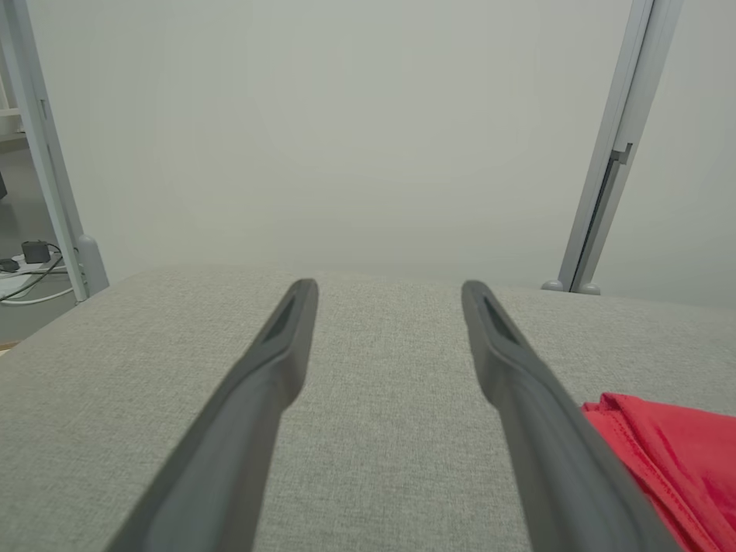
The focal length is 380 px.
is the spot at pixel (710, 326) closer than 30 cm to the camera -> No
is the spot at pixel (458, 248) closer than 50 cm to the camera -> No
is the spot at pixel (620, 180) closer than 100 cm to the camera -> Yes
is the spot at pixel (557, 293) closer than 24 cm to the camera -> No
is the spot at pixel (636, 220) closer than 150 cm to the camera -> Yes
is the spot at pixel (224, 422) closer than 3 cm to the camera -> No
